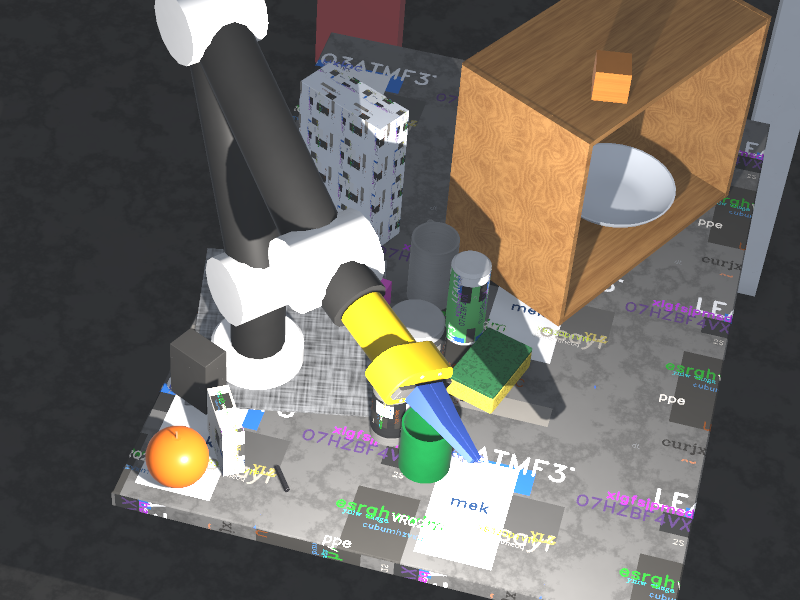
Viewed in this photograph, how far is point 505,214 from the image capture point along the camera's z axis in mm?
2609

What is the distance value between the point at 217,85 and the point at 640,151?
0.827 meters

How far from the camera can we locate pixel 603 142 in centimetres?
291.8

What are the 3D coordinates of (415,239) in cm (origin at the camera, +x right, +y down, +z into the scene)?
(2.1, -8.2, 262.3)

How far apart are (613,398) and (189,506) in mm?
581

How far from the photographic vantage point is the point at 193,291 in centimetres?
382.1

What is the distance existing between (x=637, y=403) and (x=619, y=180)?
1.406ft

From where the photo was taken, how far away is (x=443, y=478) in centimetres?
244.9

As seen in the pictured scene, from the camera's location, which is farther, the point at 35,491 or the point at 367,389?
the point at 35,491

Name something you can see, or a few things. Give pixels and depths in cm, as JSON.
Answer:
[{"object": "can", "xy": [467, 297], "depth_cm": 254.4}, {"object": "block", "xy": [611, 76], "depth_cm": 245.2}]

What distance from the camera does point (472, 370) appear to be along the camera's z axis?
2.535m

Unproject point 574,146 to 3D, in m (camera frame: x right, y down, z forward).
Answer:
(0.219, -0.193, 2.441)

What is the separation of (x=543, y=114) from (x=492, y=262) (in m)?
0.297

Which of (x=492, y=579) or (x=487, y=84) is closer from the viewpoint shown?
(x=492, y=579)

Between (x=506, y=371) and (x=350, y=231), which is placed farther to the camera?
(x=506, y=371)

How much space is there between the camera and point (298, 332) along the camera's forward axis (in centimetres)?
256.2

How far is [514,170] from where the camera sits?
2.549m

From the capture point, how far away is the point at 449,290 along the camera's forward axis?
256.4 centimetres
